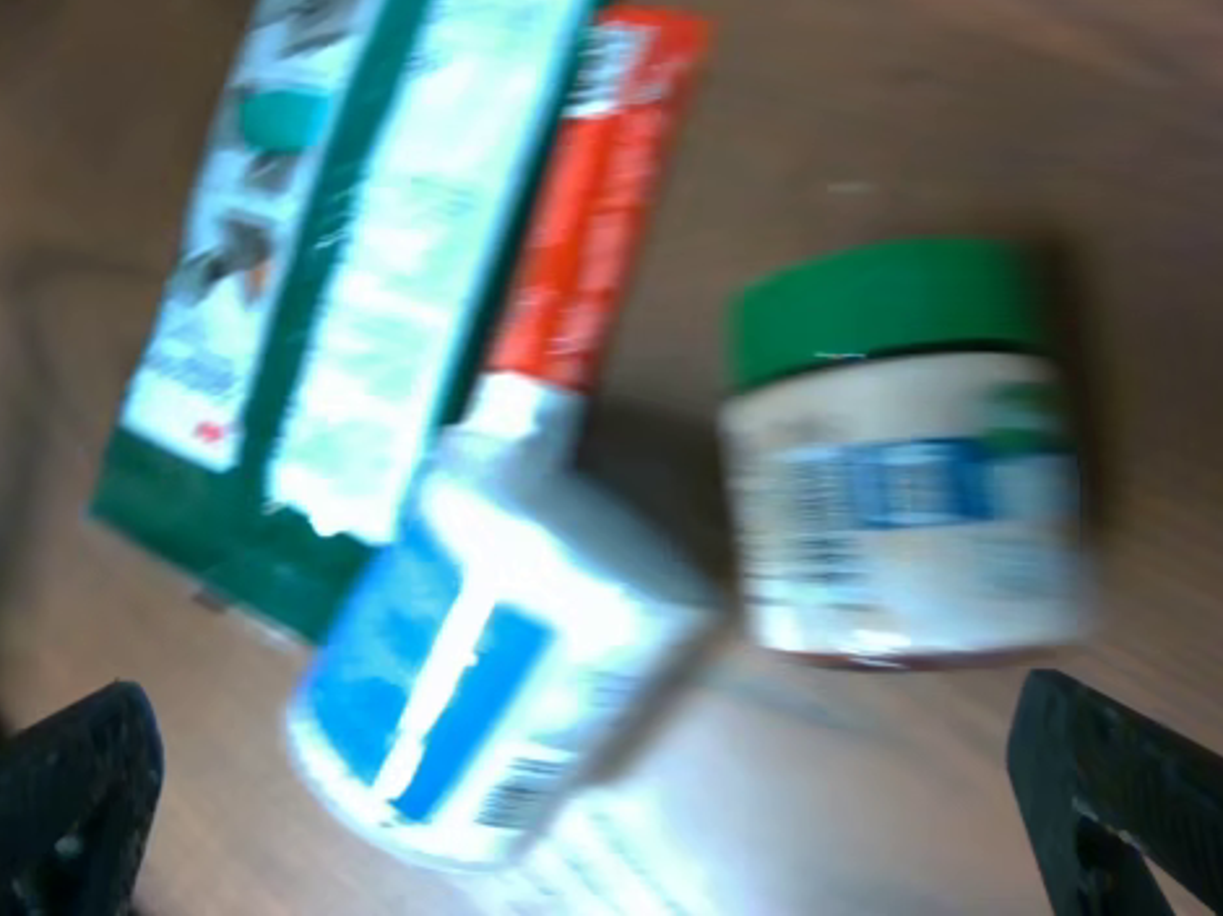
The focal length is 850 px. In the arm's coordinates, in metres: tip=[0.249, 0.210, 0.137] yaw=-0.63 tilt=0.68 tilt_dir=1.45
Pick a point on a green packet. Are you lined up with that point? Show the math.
Green packet: pixel (389, 107)
Where the gripper would land if lowered straight down: (770, 649)
Gap right in the picture ≈ -0.115 m
Gap up in the picture ≈ 0.171 m
Picture right, in the arm's axes = (cos(yaw), sin(yaw)) = (cos(-0.63), sin(-0.63)) = (0.808, -0.589)
Picture up, in the arm's axes = (-sin(yaw), cos(yaw)) = (0.589, 0.808)
Move = gap right × picture right + gap up × picture up = -0.115 × (0.808, -0.589) + 0.171 × (0.589, 0.808) = (0.008, 0.206) m
Goal = tip + move = (0.249, 0.210) + (0.008, 0.206) = (0.257, 0.416) m
Length of the move = √(0.008² + 0.206²) = 0.206 m
Lined up (within 0.02 m)? 0.206 ≥ 0.02, so no
